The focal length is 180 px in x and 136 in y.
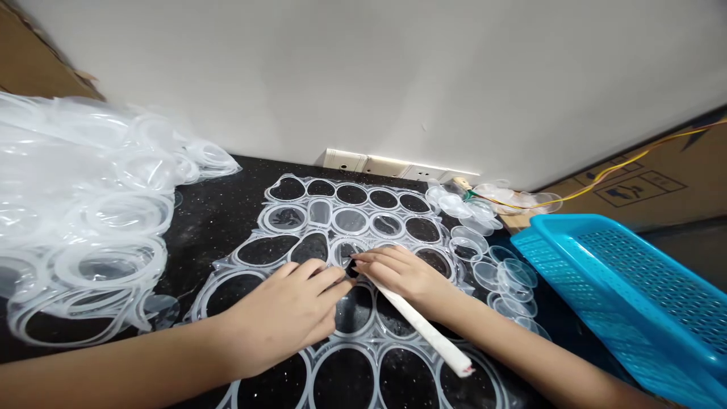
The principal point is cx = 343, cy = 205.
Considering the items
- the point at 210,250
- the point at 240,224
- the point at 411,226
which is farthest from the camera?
the point at 411,226

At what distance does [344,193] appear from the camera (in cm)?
32.1

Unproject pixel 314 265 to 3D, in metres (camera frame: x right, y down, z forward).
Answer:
(-0.030, 0.083, 0.184)

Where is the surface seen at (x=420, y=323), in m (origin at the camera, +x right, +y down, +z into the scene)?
(0.057, 0.116, 0.131)

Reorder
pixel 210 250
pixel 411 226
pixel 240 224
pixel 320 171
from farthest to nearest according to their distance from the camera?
1. pixel 320 171
2. pixel 411 226
3. pixel 240 224
4. pixel 210 250

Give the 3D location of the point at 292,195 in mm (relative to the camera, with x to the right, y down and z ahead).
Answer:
(-84, -22, 296)

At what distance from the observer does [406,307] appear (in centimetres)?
14.7

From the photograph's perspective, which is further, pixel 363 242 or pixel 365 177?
pixel 365 177

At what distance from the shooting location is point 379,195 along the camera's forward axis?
0.339 m

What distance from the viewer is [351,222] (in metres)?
0.280

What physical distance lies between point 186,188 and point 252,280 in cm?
20.8

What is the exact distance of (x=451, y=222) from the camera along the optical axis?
326 millimetres

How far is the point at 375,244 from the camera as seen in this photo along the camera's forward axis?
0.850 feet

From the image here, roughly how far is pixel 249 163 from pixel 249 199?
0.112m

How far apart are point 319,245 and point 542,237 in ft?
1.054

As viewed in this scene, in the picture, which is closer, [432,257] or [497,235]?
[432,257]

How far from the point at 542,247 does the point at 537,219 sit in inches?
2.16

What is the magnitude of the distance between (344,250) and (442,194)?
270 mm

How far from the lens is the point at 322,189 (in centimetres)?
32.0

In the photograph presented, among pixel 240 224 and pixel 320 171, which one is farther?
pixel 320 171

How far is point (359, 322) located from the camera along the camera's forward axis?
189mm

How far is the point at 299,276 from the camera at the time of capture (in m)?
0.171

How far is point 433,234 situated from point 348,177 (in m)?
0.205
